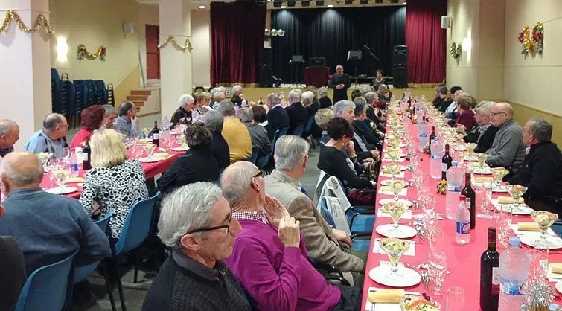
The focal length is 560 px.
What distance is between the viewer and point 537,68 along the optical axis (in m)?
9.41

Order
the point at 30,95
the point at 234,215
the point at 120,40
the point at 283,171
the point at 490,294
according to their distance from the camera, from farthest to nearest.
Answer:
the point at 120,40
the point at 30,95
the point at 283,171
the point at 234,215
the point at 490,294

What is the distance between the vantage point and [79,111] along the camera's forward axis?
50.3 ft

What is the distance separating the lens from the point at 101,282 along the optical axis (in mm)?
4363

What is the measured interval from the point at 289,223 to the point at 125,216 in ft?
6.52

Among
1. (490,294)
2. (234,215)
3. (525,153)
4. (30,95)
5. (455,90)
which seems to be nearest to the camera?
(490,294)

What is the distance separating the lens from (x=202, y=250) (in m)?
1.84

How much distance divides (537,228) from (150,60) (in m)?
21.1

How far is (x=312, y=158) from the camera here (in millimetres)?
10461

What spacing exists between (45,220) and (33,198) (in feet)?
0.45

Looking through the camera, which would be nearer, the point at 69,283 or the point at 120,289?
the point at 69,283

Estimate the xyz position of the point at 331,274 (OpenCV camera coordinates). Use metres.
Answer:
(0.28, 0.65, 3.03)

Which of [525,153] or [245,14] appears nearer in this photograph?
[525,153]

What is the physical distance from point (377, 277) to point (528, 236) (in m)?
1.04

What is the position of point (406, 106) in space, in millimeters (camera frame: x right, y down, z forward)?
(2834, -1098, 12531)

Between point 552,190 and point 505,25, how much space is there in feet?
29.0

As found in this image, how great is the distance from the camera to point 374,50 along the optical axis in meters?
20.8

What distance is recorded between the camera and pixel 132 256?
4.84 m

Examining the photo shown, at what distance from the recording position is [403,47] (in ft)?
58.0

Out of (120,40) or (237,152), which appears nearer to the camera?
(237,152)

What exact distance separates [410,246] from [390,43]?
61.4 feet

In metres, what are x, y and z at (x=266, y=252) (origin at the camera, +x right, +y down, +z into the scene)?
(-0.06, 0.40, 2.28)

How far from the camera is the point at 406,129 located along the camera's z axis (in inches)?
334
